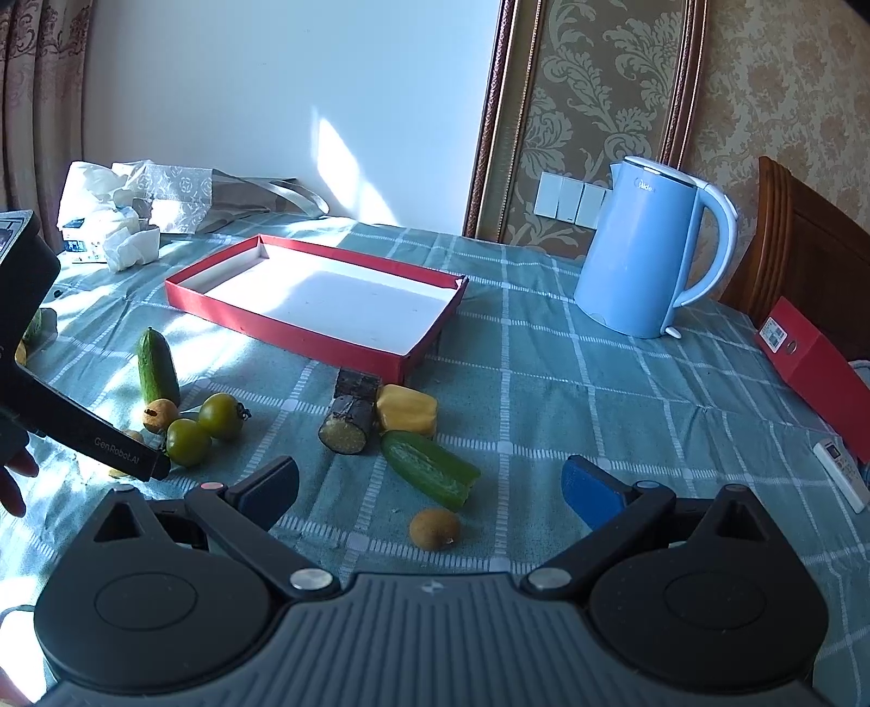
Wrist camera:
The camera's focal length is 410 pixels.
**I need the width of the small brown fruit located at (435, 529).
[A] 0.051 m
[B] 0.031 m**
[B]

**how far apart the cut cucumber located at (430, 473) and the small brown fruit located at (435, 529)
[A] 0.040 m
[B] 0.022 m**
[A]

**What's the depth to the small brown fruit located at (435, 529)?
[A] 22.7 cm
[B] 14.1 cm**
[A]

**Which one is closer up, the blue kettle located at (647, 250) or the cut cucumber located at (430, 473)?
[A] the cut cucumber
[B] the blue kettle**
[A]

